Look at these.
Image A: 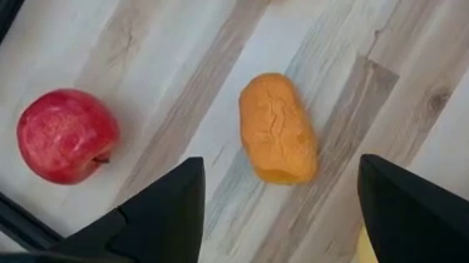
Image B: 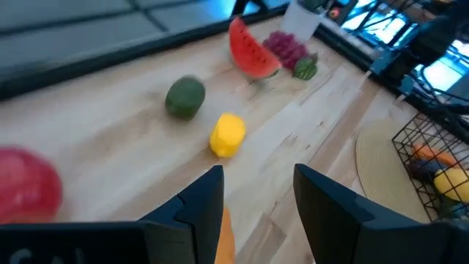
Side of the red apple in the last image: left.
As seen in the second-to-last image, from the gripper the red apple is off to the left.
